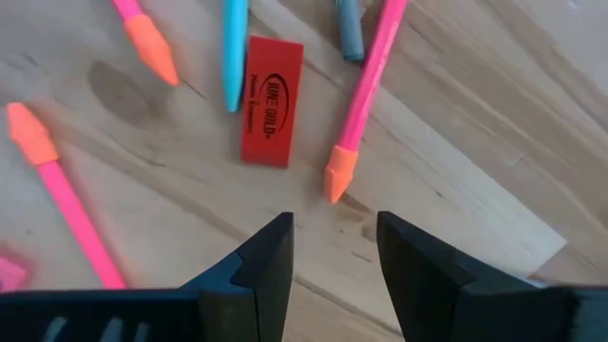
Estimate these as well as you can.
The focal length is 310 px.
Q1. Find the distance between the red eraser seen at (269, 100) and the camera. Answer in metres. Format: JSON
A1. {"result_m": 0.120}

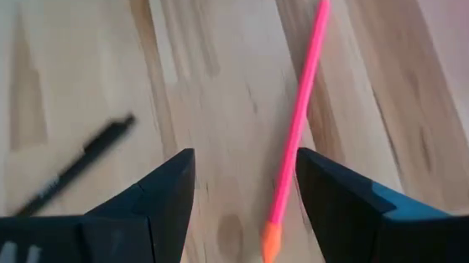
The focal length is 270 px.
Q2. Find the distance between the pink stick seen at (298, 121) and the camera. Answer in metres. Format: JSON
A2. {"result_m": 0.172}

